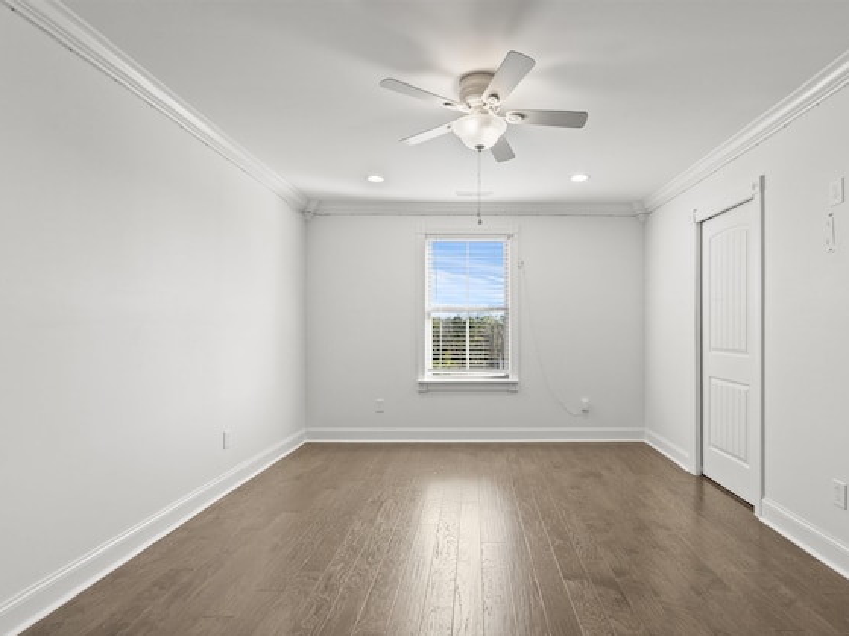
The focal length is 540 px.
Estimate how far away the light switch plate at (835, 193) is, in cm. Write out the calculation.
Edge pixels: (837, 177), (837, 205)
Physical size ≈ 14.2 cm
Size in the image = 205 − 177 = 28 px
Depth = focal length × physical size ÷ size in the image = 540 × 14.2 ÷ 28 = 273.9 cm
